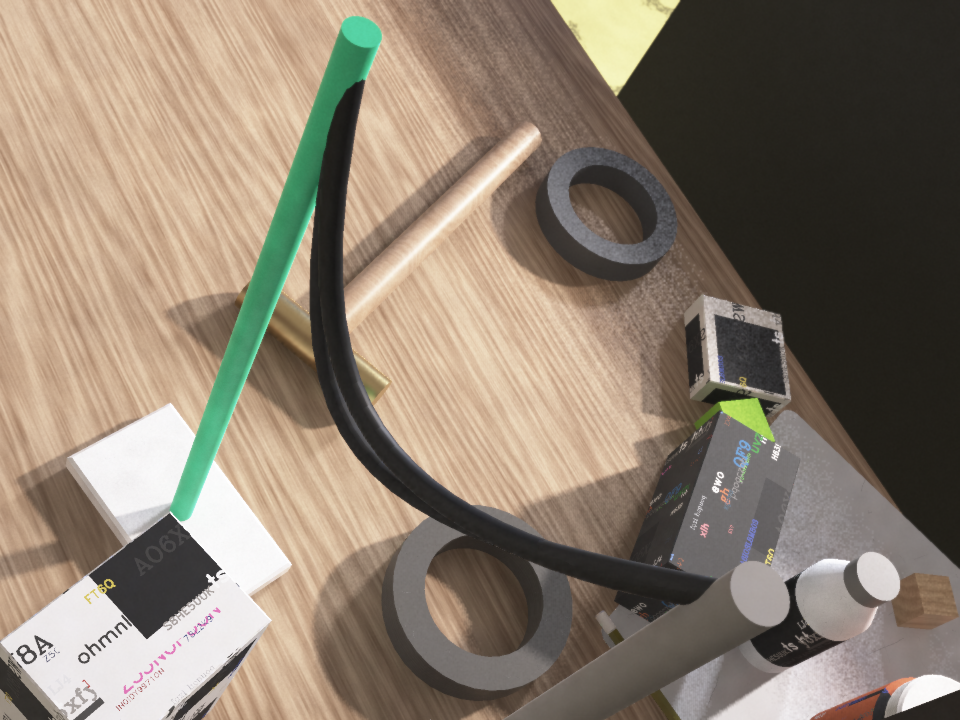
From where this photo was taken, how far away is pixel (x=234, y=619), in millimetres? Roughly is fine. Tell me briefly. The range from the camera to pixel (x=234, y=619) is 495 mm.
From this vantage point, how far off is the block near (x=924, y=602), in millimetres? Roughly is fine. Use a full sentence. The image puts the block near (x=924, y=602) at a depth of 803 mm.
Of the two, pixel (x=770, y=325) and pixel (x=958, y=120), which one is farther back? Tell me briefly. For pixel (x=770, y=325) versus pixel (x=958, y=120), the deeper object is pixel (x=958, y=120).
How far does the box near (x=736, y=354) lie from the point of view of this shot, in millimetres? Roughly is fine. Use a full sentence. Looking through the camera, the box near (x=736, y=354) is about 857 mm away.
